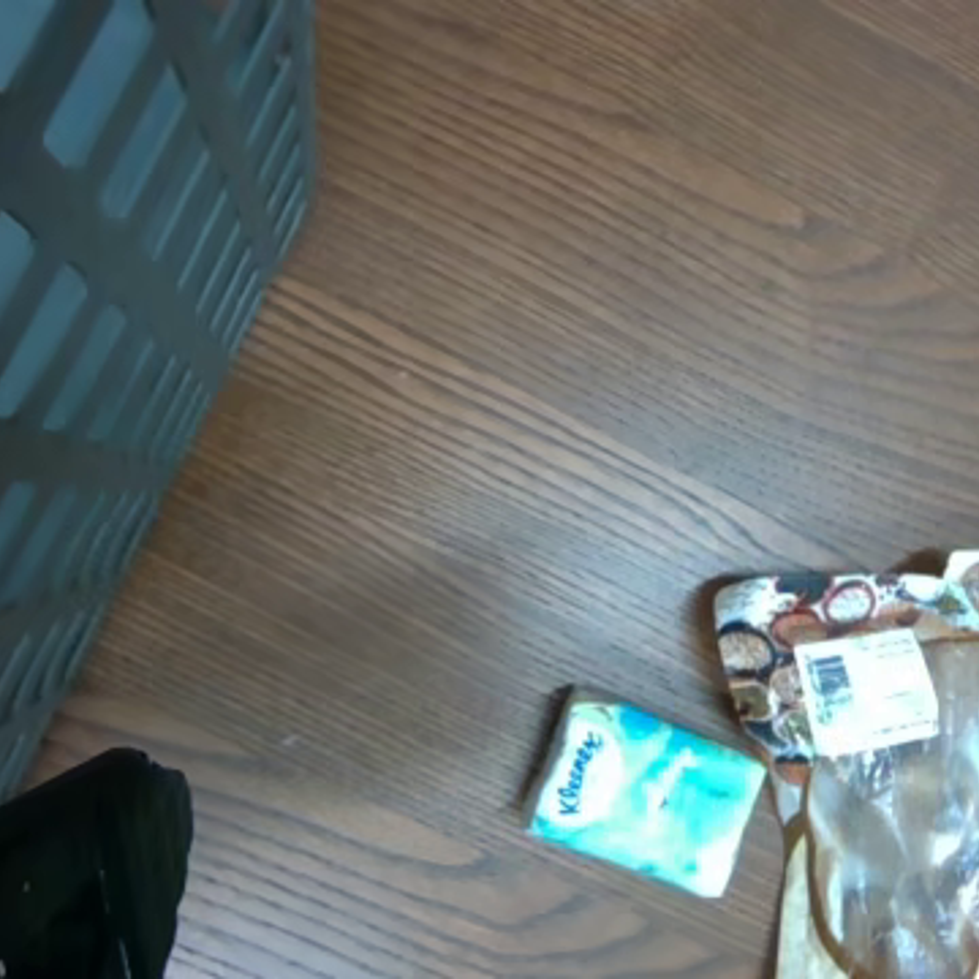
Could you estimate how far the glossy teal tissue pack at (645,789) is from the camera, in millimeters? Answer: 310 millimeters
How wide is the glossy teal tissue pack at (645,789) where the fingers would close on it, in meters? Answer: 0.05 meters
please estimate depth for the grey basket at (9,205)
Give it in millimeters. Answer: 124 millimeters
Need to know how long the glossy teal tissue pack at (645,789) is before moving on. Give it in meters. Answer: 0.08 meters
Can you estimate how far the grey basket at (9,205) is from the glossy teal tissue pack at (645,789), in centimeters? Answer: 26 centimeters
